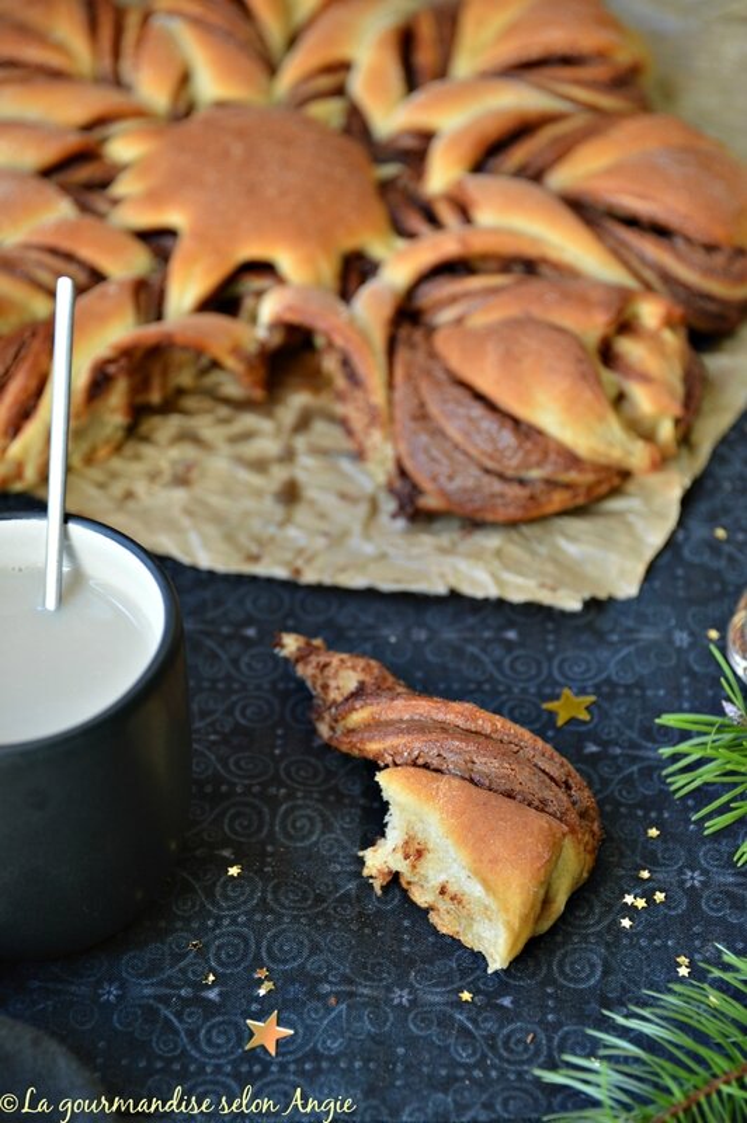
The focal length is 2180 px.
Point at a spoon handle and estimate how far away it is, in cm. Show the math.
Pixel: (58, 440)
Edges: (52, 611), (66, 277)
Size in pixels = √((66 − 52)² + (611 − 277)²) = 334 px
Actual size ≈ 9.4 cm
Distance from the camera = focal length × actual size / size in pixels = 2180 × 9.4 / 334 = 61.4 cm
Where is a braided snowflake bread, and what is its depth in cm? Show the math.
Pixel: (457, 802)
Edges: (291, 633), (558, 914)
Size in pixels = √((558 − 291)² + (914 − 633)²) = 388 px
Actual size ≈ 11.6 cm
Distance from the camera = focal length × actual size / size in pixels = 2180 × 11.6 / 388 = 65.2 cm
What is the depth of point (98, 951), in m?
0.65
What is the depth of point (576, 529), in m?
0.79
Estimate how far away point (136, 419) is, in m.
0.84
